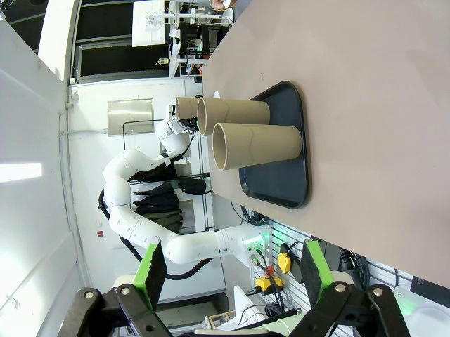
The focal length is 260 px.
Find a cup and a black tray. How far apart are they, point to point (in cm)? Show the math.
Cup: at (241, 145), depth ≈ 42.8 cm
Black tray: at (278, 182), depth ≈ 58.5 cm
Offset across the image ≈ 11.7 cm
Depth offset = 58.5 − 42.8 = 15.7 cm
Distance = √(offset across the image² + depth offset²) = √(11.7² + 15.7²) = 19.6 cm
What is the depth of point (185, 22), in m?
2.90
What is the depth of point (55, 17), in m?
2.92
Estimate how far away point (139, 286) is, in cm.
9.8
